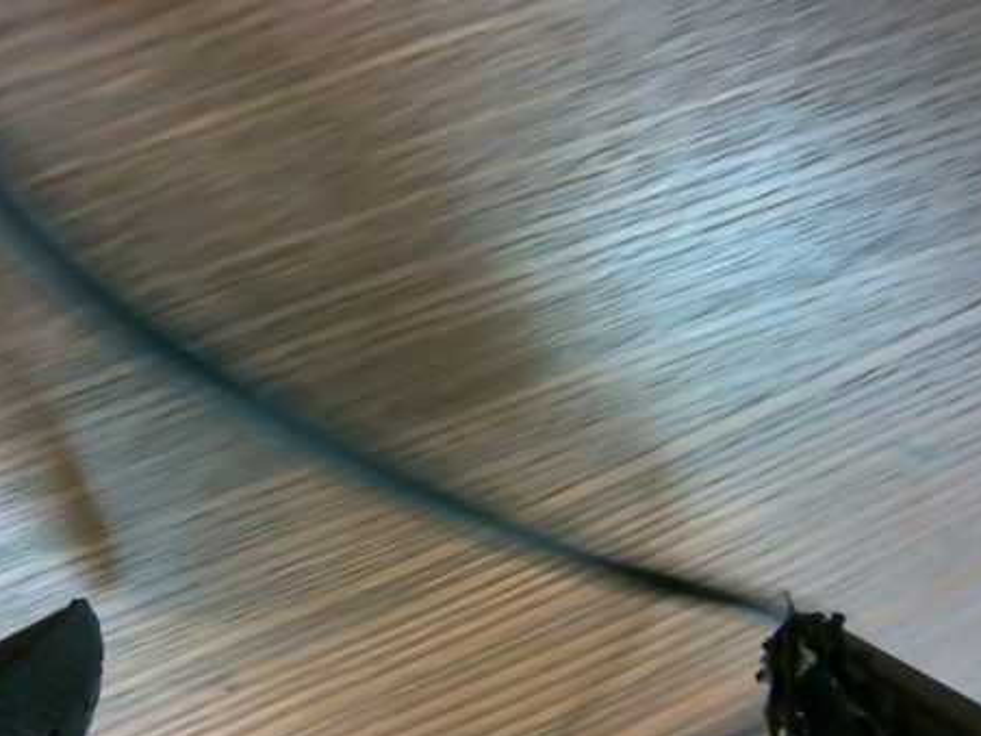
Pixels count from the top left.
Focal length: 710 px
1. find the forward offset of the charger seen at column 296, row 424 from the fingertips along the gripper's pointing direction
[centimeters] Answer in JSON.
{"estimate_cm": 1.6}
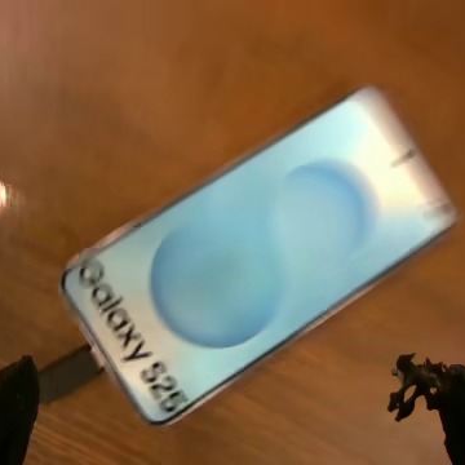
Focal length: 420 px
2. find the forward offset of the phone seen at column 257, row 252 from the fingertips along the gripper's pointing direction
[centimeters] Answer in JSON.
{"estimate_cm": 7.3}
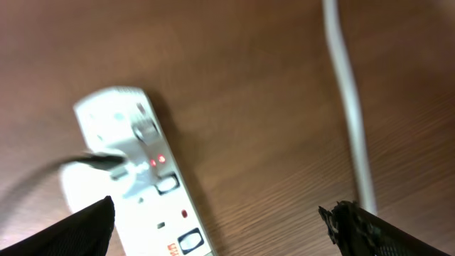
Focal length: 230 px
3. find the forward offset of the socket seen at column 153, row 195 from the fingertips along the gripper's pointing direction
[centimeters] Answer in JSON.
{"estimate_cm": 9.0}
